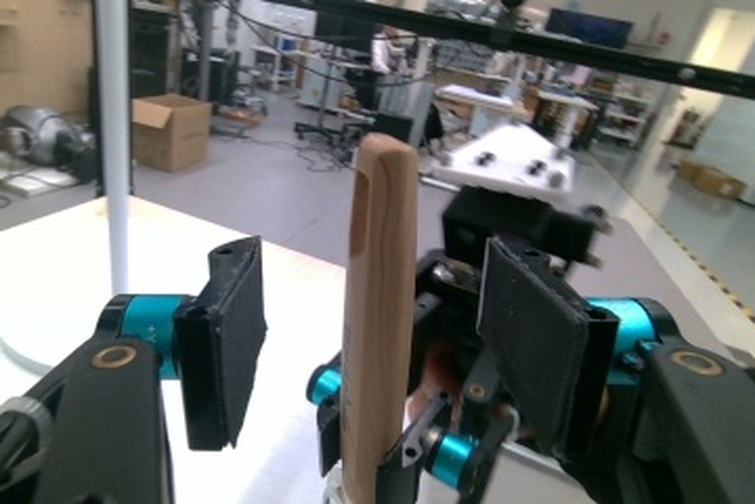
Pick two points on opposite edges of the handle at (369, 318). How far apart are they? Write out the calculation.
True size ~ 1.8 cm
Edge pixels: (345, 317), (412, 320)
Apparent size = sqrt((412 - 345)**2 + (320 - 317)**2) = 67 px
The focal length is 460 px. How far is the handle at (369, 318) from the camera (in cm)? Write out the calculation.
Distance from the camera = focal length * true size / apparent size = 460 * 1.8 / 67 = 12.4 cm
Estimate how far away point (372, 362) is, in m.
0.120
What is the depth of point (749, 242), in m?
3.260
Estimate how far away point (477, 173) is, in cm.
18.4
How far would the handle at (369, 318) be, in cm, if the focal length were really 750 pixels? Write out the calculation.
Distance from the camera = focal length * true size / apparent size = 750 * 1.8 / 67 = 20.1 cm
